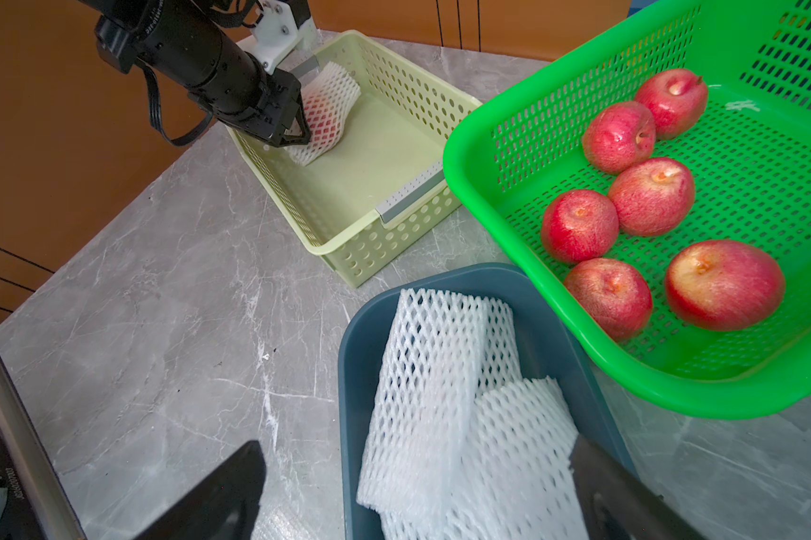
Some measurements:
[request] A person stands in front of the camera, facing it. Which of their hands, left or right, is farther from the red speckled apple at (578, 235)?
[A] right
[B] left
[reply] [A] right
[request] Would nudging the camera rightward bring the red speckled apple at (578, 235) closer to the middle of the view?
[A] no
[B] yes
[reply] [B] yes
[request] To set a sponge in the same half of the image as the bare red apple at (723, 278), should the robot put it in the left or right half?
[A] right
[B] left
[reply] [A] right
